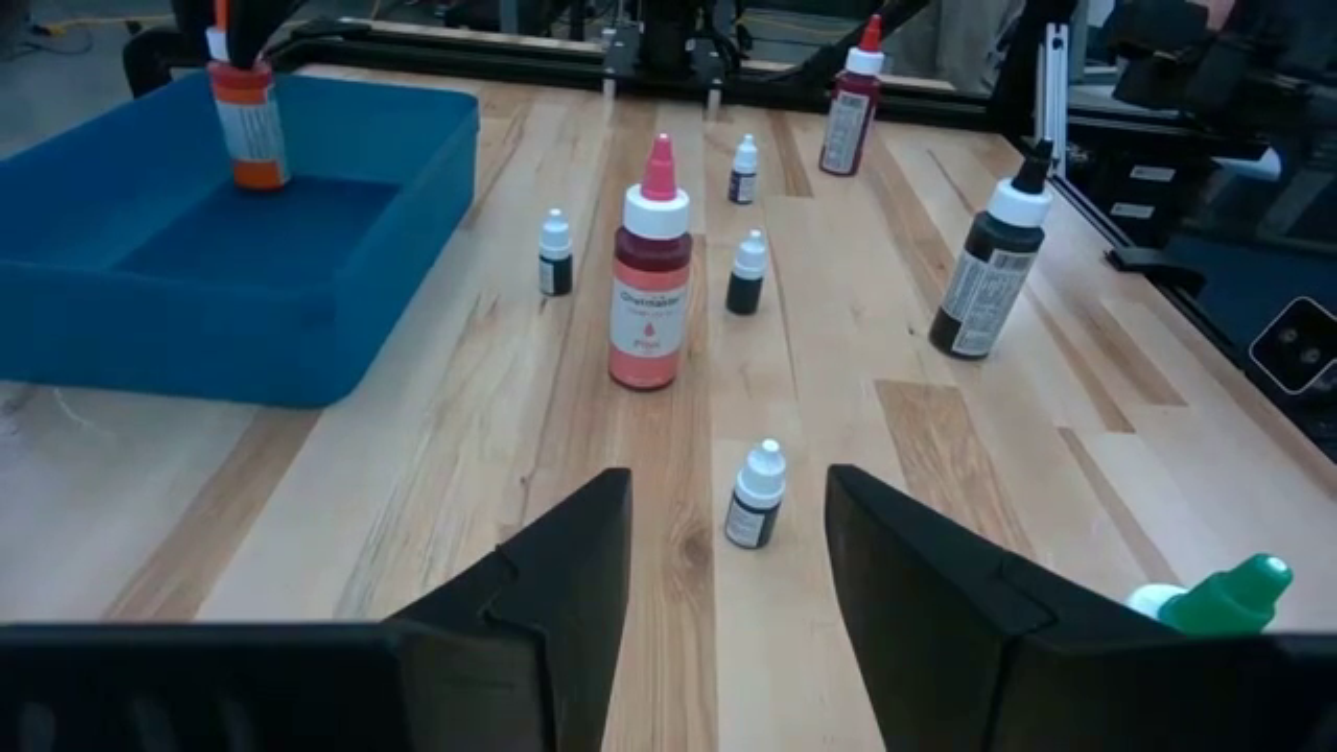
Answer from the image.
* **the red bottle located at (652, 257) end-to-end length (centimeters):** 12
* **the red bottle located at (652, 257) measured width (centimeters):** 3
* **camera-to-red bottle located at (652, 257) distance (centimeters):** 29
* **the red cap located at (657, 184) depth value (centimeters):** 28
